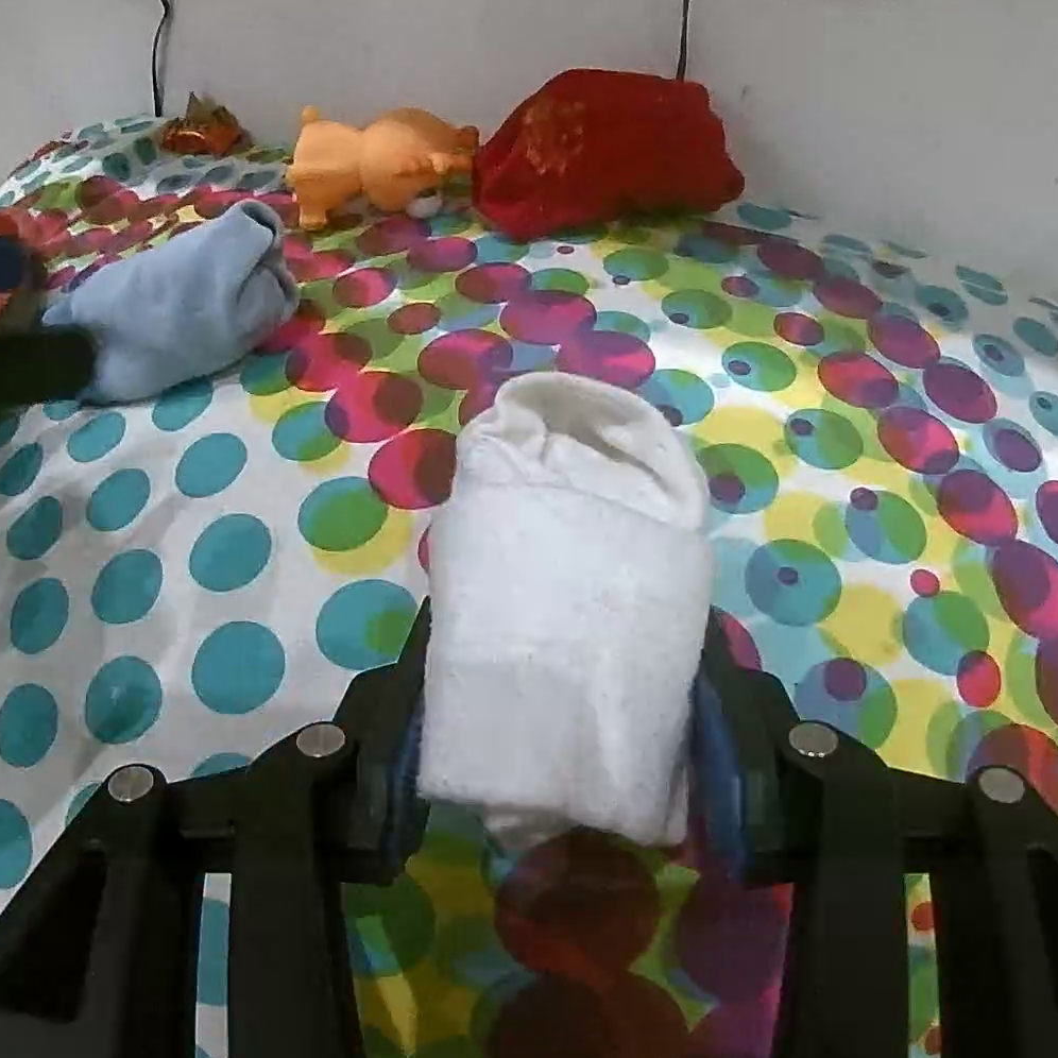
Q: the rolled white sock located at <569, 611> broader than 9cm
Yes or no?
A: No.
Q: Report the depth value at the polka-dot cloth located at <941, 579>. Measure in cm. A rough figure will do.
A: Approximately 15cm.
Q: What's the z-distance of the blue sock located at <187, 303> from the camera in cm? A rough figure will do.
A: Approximately 18cm.
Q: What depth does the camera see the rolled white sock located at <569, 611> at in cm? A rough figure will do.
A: Approximately 8cm.
